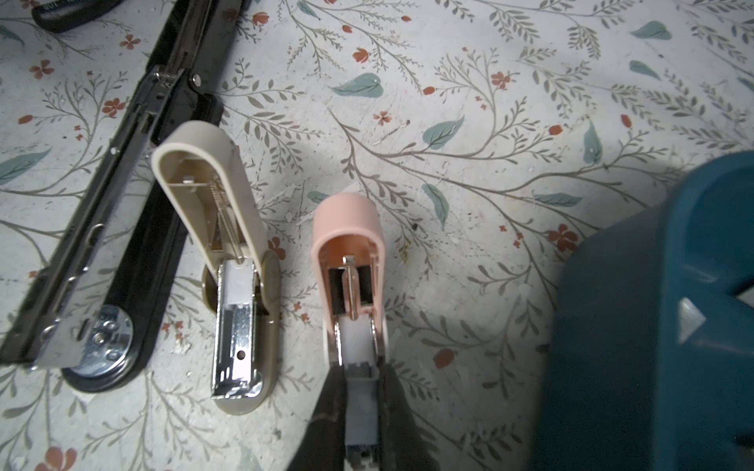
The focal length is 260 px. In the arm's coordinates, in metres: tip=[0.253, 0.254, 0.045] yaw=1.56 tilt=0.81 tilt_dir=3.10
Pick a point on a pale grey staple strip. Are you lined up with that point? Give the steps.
Pale grey staple strip: pixel (361, 407)
Spot straight below the gripper: (358, 366)
Gap right in the picture ≈ 0.000 m
Gap up in the picture ≈ -0.003 m
Picture right, in the arm's axes = (cos(yaw), sin(yaw)) = (cos(1.56), sin(1.56)) = (0.011, 1.000)
Picture up, in the arm's axes = (-sin(yaw), cos(yaw)) = (-1.000, 0.011)
Move = gap right * picture right + gap up * picture up = 0.000 * (0.011, 1.000) + (-0.003) * (-1.000, 0.011) = (0.003, 0.000) m
New position = tip + move = (0.253, 0.254) + (0.003, 0.000) = (0.256, 0.254) m
Length of the move = sqrt(0.003^2 + 0.000^2) = 0.003 m
Lined up (within 0.02 m)? 0.003 < 0.02, so yes
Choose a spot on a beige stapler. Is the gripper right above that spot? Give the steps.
Beige stapler: pixel (233, 252)
Spot straight below the gripper: (358, 366)
Gap right in the picture ≈ -0.055 m
Gap up in the picture ≈ 0.046 m
Picture right, in the arm's axes = (cos(yaw), sin(yaw)) = (cos(1.56), sin(1.56)) = (0.011, 1.000)
Picture up, in the arm's axes = (-sin(yaw), cos(yaw)) = (-1.000, 0.011)
Move = gap right * picture right + gap up * picture up = -0.055 * (0.011, 1.000) + 0.046 * (-1.000, 0.011) = (-0.047, -0.054) m
New position = tip + move = (0.253, 0.254) + (-0.047, -0.054) = (0.206, 0.200) m
Length of the move = sqrt((-0.047)^2 + (-0.054)^2) = 0.072 m
Lined up (within 0.02 m)? 0.072 >= 0.02, so no
